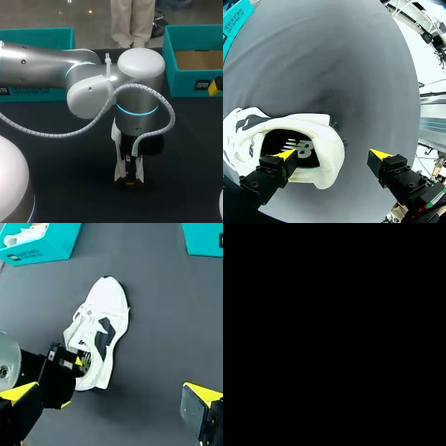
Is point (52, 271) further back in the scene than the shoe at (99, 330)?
yep
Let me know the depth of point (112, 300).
approx. 47.2 centimeters
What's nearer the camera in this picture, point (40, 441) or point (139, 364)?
point (139, 364)
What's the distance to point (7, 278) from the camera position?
approx. 81.0 centimeters
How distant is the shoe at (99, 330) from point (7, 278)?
approx. 64.7 centimeters
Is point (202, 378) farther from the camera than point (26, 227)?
nope
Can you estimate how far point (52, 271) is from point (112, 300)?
approx. 32.4 centimeters
